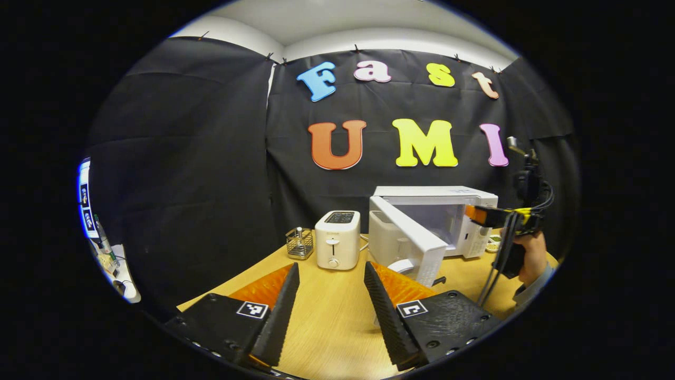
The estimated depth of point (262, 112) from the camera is 33.9 inches.
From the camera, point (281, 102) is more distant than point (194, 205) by 12.9 inches.
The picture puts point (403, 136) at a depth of 30.3 inches.
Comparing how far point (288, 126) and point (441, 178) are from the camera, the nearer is point (441, 178).
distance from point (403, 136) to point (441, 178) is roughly 12.2 inches
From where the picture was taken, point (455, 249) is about 16.1 inches away.
